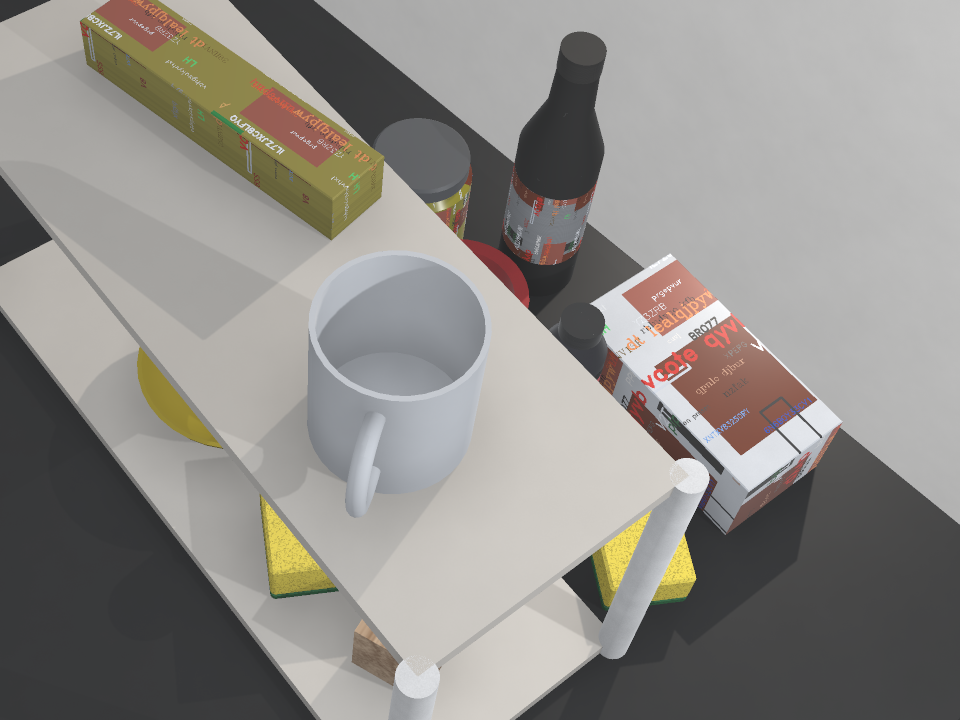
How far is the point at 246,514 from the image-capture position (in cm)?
98.7

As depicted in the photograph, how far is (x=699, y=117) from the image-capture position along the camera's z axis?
138.4cm

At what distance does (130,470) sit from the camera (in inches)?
39.19

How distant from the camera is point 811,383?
4.901 ft

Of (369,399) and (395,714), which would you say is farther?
(395,714)

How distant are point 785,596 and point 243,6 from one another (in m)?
0.67

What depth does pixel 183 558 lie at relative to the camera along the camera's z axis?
97.6 centimetres

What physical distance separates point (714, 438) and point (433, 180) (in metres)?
0.27

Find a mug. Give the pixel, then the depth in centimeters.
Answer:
[394, 351], 80.1 centimeters

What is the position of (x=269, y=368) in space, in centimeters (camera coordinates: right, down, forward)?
(-11.3, 0.5, 79.3)

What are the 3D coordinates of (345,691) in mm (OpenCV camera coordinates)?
(-84, 207, 927)

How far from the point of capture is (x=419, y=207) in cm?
86.4

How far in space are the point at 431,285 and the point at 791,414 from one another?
0.36 m

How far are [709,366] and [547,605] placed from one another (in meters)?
0.20

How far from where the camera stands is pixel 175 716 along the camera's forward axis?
3.012ft

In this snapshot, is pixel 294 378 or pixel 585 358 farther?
pixel 585 358

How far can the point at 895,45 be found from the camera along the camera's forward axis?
1.17 metres

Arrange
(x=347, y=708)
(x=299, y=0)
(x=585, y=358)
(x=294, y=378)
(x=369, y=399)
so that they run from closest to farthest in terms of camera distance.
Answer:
(x=369, y=399) → (x=294, y=378) → (x=347, y=708) → (x=585, y=358) → (x=299, y=0)
